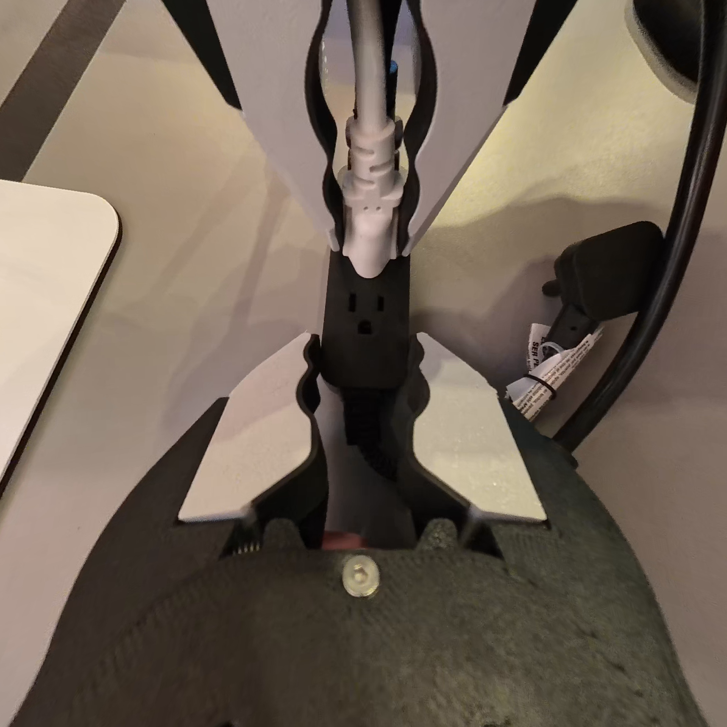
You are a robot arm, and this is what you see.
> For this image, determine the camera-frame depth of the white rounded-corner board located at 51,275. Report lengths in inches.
7 in.
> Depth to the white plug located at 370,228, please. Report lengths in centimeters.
12 cm.
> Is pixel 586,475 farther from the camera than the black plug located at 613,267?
Yes.
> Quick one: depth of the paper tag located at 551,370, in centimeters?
13 cm.
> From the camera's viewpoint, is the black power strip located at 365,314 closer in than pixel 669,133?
Yes.
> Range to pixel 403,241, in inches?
5 in.
